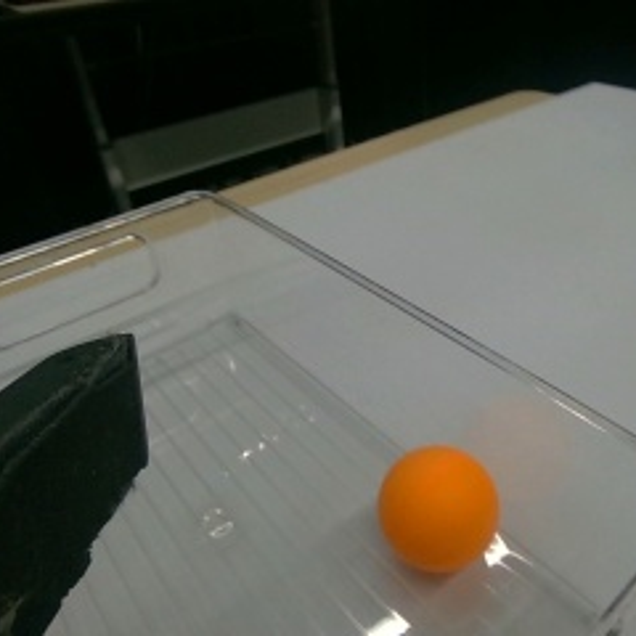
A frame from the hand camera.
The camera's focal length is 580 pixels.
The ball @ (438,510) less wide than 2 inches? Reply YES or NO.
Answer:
YES
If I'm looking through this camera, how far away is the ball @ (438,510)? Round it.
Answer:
Roughly 18 centimeters from the viewpoint.
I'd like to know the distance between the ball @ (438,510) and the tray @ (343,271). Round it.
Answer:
That's roughly 10 centimeters.
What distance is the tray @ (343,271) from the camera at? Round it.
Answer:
It's 22 centimeters away.
